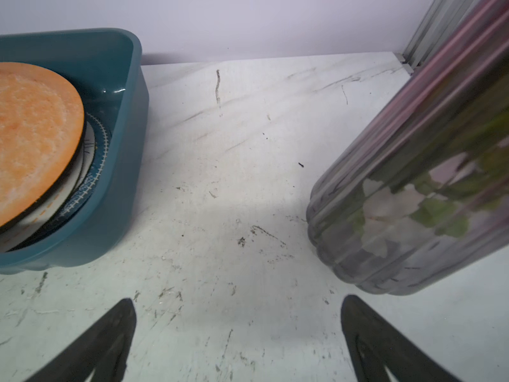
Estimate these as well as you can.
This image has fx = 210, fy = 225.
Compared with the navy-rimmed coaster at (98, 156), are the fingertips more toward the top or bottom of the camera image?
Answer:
bottom
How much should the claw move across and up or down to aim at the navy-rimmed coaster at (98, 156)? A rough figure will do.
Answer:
left by 6 inches, then up by 0 inches
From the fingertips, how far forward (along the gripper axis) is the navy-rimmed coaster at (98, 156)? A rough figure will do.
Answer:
6 inches
